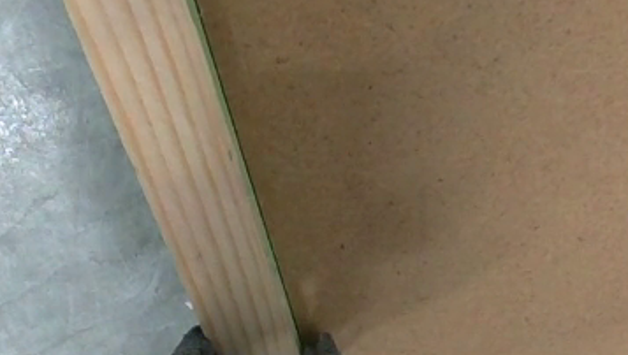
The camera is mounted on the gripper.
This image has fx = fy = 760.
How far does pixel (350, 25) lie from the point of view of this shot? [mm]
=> About 115 millimetres.
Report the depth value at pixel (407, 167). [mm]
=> About 131 millimetres.
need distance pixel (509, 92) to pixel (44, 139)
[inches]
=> About 3.0 inches.
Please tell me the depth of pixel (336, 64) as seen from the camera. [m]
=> About 0.118 metres.
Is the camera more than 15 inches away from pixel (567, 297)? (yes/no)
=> No.
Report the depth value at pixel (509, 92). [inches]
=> About 4.9 inches.
